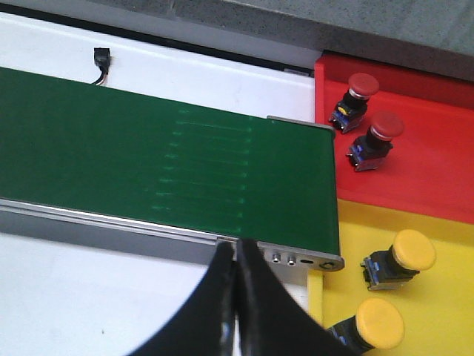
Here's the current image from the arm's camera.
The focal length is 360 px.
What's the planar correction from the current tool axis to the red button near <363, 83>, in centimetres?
right: 15.0 / up: 1.2
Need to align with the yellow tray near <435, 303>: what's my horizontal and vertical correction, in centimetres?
right: 19.9 / down: 18.8
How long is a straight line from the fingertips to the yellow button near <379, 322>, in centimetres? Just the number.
21.5
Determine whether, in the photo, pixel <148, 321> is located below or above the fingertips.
below
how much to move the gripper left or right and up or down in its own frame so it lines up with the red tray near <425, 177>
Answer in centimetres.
right: 23.8 / down: 10.4
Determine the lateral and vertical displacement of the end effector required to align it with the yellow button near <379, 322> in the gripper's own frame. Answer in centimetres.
right: 10.7 / down: 13.8
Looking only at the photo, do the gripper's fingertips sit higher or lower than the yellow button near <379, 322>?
higher
